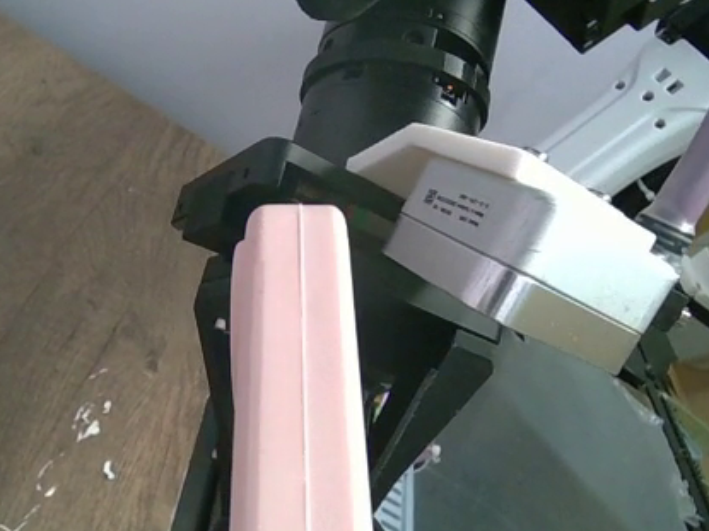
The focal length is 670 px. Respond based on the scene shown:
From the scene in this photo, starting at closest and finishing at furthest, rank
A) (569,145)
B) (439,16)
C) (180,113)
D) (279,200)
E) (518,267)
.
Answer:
1. (518,267)
2. (279,200)
3. (439,16)
4. (569,145)
5. (180,113)

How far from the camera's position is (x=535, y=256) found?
0.118 meters

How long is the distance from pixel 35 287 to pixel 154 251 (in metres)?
0.114

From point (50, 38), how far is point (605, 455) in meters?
0.741

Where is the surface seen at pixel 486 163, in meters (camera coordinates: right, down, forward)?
(0.024, -0.019, 0.127)

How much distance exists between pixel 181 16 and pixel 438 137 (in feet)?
2.010

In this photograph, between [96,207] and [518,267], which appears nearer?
[518,267]

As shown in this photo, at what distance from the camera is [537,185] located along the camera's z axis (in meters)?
0.120

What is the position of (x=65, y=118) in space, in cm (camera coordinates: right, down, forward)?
(-25.2, -12.9, 57.2)

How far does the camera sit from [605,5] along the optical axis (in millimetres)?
214

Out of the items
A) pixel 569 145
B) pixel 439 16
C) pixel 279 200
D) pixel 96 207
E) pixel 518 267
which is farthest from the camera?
pixel 96 207

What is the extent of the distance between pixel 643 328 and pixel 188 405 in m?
0.358

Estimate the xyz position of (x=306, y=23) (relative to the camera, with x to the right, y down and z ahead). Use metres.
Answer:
(-0.049, -0.242, 0.685)

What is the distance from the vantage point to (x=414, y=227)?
140 mm

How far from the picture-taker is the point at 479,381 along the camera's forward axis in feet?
0.627

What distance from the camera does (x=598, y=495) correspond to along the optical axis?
0.673 m

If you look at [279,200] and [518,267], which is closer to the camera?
[518,267]

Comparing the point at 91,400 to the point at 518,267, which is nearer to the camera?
the point at 518,267

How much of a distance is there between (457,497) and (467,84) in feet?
1.358

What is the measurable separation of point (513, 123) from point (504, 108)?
0.063ft

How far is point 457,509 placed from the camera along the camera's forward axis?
52.8 cm

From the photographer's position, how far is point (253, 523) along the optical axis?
5.9 centimetres

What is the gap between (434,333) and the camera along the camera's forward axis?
0.189m
